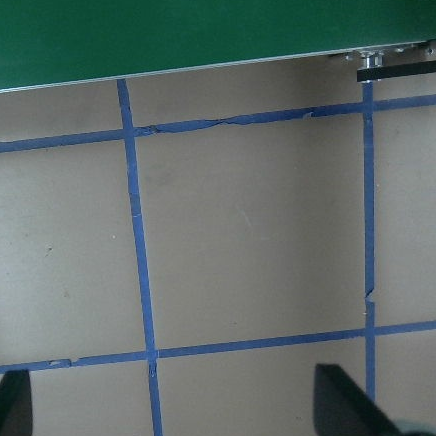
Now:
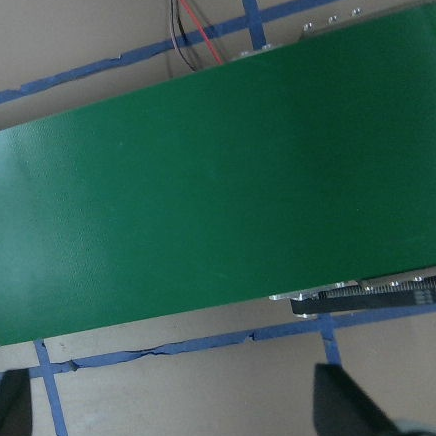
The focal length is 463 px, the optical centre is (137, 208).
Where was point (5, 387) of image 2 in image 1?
on the gripper
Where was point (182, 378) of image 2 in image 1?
[247, 145]
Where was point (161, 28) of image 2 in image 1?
out of view
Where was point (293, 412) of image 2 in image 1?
[331, 177]
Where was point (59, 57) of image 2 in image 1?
out of view
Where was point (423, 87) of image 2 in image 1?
out of view
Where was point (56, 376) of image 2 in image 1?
[136, 139]
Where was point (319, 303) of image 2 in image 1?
[382, 70]
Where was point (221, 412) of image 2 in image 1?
[275, 176]
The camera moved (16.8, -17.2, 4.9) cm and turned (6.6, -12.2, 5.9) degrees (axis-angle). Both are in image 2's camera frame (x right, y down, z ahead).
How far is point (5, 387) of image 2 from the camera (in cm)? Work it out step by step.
Same point in image 1: it moves with the camera, so can't triangulate
Estimated depth ≈ 13.1 cm
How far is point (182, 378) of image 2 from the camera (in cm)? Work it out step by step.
Same point in image 1: (247, 145)
Lens distortion: small
With the camera's turn undone = (247, 145) rotated by (-6.6, 12.2, -5.9) degrees = (352, 179)
Parallax in y = 179 - 378 = -199 px
Pixels from centre = 179 - 208 = -29 px
Depth = (focal length * move down - pixels from centre * move ahead) / parallax = (463 * (-17.2) - (-29) * 4.9) / (-199) = (-7963.6 - (-142.1)) / (-199) = -7821.5 / (-199) = 39.3 cm
